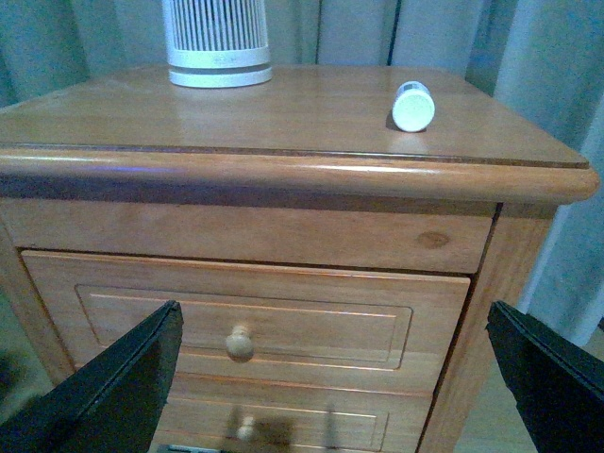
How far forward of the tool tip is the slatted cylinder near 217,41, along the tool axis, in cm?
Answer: approx. 38.6 cm
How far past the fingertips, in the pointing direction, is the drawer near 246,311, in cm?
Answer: approx. 16.6 cm
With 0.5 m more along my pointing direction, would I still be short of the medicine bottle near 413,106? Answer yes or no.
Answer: no
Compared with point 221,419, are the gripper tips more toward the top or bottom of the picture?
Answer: top
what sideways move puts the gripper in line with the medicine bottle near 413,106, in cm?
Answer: 7.2 cm to the right
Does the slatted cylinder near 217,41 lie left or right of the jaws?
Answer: left
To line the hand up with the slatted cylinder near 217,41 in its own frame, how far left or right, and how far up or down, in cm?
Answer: 10.3 cm to the left, 4.4 cm up
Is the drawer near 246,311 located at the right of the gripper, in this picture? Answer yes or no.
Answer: no
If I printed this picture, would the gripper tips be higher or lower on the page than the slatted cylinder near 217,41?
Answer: lower
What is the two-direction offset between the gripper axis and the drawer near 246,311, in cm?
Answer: 5.6 cm to the left, 14.9 cm down
